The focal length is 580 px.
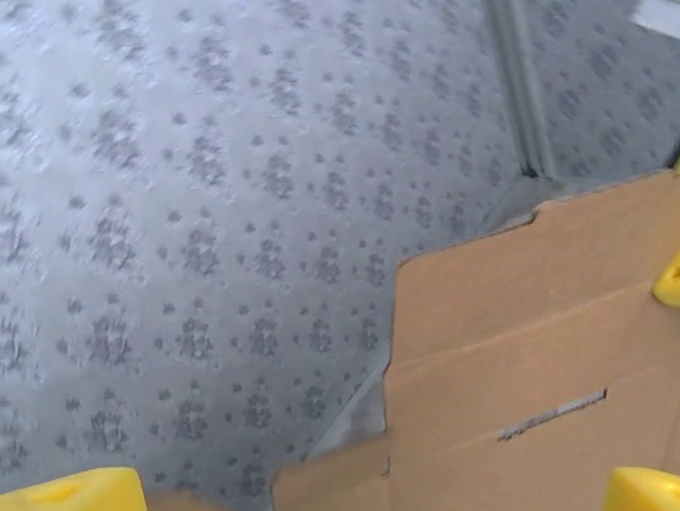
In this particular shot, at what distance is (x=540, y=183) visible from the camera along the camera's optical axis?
91.5 cm

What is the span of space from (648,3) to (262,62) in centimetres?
44.1

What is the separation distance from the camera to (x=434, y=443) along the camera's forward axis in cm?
22.6

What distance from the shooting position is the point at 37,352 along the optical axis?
0.47m

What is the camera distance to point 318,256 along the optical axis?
2.218 feet

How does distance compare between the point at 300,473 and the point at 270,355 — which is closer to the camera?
the point at 300,473

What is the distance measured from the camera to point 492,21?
81.7 centimetres

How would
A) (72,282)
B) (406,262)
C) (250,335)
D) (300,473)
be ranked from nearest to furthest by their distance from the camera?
1. (406,262)
2. (300,473)
3. (72,282)
4. (250,335)

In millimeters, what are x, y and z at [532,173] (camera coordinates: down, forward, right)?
(-137, 960, 321)

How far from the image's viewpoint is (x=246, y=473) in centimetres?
65.5

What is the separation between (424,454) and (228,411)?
43.5 cm

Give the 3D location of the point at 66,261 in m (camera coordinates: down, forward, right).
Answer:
(0.005, 0.480, -0.223)

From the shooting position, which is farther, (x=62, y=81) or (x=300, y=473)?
(x=62, y=81)

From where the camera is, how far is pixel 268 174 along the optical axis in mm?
606

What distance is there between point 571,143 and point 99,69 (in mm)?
707

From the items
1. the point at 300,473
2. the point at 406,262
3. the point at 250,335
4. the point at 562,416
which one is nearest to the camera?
the point at 406,262

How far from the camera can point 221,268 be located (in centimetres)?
58.4

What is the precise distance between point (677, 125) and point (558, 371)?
2.267 feet

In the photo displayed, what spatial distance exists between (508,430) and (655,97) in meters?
0.69

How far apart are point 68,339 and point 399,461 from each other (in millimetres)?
367

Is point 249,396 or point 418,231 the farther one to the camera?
point 418,231

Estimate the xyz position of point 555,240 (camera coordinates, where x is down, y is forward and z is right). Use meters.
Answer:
(-0.005, 0.190, 0.072)

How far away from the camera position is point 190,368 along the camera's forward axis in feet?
1.90
